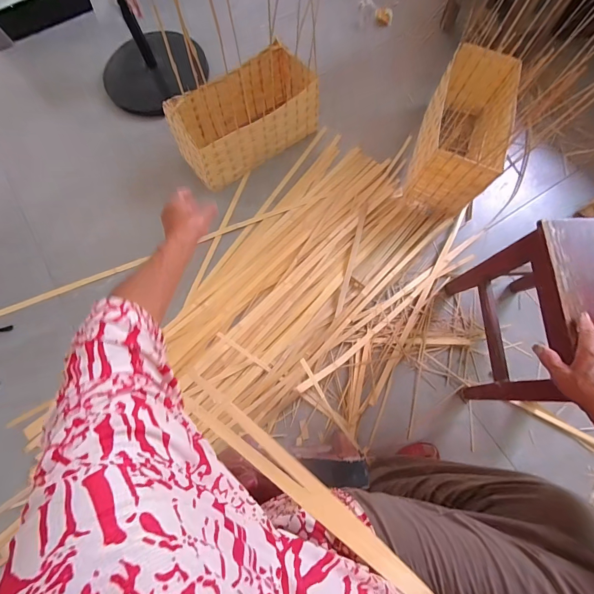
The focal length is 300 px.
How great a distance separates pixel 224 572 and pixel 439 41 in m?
1.69

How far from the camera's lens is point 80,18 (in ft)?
4.04

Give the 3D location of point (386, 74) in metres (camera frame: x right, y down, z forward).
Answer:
(0.332, -0.822, 1.125)

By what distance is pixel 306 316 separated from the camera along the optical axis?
2.743ft

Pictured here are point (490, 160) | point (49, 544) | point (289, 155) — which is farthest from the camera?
point (289, 155)

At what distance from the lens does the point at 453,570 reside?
30.3 centimetres

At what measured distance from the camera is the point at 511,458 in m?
0.79

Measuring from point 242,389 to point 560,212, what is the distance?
3.639ft

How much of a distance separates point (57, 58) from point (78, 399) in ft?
5.53

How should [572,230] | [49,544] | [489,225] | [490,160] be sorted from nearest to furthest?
[49,544]
[572,230]
[490,160]
[489,225]

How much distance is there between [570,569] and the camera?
0.31 m

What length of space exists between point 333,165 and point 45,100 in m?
1.28

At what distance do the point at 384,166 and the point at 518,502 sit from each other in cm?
92.7

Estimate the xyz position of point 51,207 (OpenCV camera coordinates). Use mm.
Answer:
(-810, -296, 1004)

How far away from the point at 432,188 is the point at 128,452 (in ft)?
3.07

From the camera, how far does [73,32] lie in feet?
4.07

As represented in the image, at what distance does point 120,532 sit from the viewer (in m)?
0.14

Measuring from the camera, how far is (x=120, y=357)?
27.0cm

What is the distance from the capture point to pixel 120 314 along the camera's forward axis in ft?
0.97

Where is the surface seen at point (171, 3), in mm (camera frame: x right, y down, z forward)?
(-471, -1100, 1140)

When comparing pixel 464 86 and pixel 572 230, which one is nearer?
pixel 572 230

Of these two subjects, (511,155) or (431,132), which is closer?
(431,132)

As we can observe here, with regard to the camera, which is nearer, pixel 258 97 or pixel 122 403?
pixel 122 403
